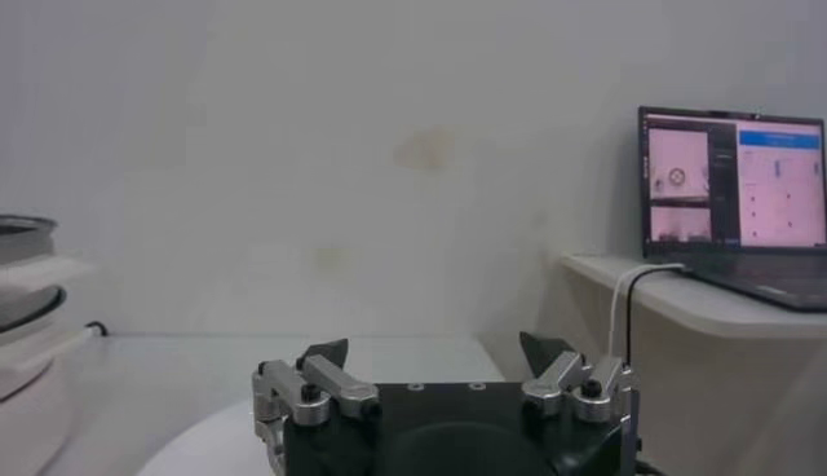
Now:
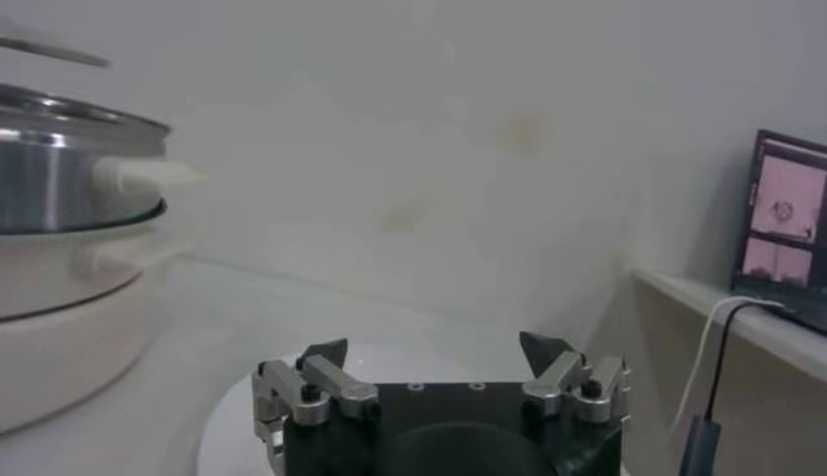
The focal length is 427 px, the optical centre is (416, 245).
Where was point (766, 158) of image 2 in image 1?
[651, 131]
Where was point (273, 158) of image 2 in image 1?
[192, 224]
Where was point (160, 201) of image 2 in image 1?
[58, 292]
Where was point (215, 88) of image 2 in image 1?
[123, 169]
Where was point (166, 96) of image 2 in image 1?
[76, 185]
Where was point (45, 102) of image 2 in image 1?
out of view
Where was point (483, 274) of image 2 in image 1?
[418, 292]
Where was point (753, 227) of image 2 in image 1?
[652, 196]
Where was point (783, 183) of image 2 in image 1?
[671, 151]
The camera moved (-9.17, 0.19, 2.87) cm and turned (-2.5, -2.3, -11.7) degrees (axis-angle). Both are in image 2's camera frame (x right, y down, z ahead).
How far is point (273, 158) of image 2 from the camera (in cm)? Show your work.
Match in image 1: (192, 224)
Lens distortion: small
With the camera's turn undone = (192, 224) rotated by (2.5, 2.3, 11.7) degrees = (223, 163)
Shift in x = 223 - 273 = -50 px
Pixels from centre = 223 - 416 = -193 px
Depth = (focal length · move right - pixels from centre · move ahead) / shift = (427 · (-9.17) - (-193) · 2.87) / (-50) = (-3915.59 - (-553.91)) / (-50) = -3361.68 / (-50) = 67.2 cm
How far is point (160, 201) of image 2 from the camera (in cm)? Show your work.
Match in image 1: (58, 292)
Lens distortion: small
With the camera's turn undone = (58, 292) rotated by (2.5, 2.3, 11.7) degrees = (86, 203)
Shift in x = 86 - 160 = -74 px
Pixels from centre = 86 - 416 = -330 px
Depth = (focal length · move right - pixels from centre · move ahead) / shift = (427 · (-9.17) - (-330) · 2.87) / (-74) = (-3915.59 - (-947.1)) / (-74) = -2968.49 / (-74) = 40.1 cm
